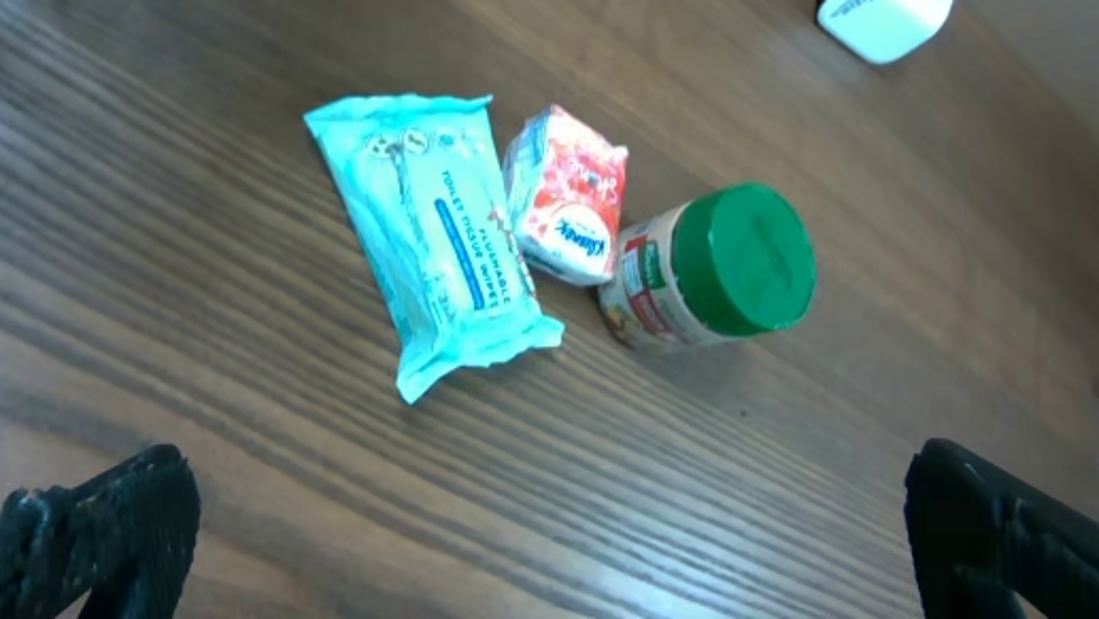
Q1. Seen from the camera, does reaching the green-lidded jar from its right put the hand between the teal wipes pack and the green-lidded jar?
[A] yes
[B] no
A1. B

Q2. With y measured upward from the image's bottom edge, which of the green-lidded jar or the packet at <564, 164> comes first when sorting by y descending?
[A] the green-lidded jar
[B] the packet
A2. B

